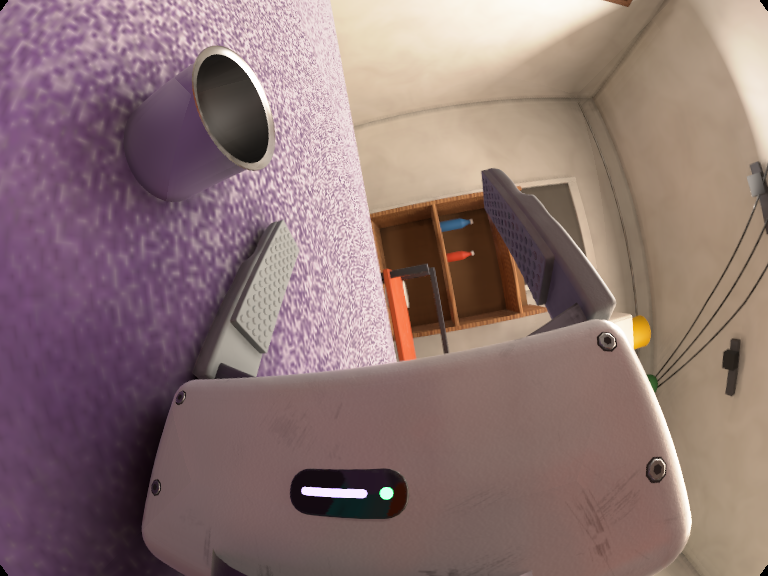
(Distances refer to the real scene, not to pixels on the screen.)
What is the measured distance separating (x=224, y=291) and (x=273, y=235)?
3.9cm

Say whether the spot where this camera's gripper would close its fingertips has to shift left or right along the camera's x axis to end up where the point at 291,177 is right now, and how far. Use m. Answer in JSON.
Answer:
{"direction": "left", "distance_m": 0.067}

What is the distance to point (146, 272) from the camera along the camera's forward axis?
0.067 m

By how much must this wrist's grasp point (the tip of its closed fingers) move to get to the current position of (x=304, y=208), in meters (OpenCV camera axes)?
(-0.060, -0.021, 0.065)

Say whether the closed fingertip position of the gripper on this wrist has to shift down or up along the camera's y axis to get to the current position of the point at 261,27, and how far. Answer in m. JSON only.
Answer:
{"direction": "up", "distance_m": 0.172}

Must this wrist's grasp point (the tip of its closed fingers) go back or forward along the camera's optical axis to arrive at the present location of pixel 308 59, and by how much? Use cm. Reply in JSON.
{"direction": "forward", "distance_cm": 12.2}

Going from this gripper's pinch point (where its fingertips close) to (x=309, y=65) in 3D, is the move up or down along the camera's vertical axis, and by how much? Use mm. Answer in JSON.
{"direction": "up", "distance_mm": 230}

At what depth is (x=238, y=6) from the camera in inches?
4.40

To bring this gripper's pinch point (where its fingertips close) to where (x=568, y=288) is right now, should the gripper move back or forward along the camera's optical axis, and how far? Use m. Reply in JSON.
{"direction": "back", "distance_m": 0.073}

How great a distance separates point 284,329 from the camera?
0.149 metres

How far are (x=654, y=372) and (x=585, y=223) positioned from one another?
1.727 m

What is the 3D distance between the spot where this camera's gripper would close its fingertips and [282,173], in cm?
8.6

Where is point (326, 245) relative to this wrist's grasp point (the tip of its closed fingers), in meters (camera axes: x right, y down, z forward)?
(-0.049, 0.002, 0.101)

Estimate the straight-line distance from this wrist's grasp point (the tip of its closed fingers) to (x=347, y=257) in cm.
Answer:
16.5

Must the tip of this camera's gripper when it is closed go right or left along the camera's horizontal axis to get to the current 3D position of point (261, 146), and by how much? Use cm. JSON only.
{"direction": "left", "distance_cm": 4.5}

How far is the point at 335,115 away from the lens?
358 mm

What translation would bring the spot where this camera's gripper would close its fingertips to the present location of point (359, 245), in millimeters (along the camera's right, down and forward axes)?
(-31, -16, 226)

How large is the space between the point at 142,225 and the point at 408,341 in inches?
51.38

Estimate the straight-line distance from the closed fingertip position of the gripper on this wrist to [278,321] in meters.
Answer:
0.080

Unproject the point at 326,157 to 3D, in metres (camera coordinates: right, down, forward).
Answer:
(-0.063, -0.142, 0.284)
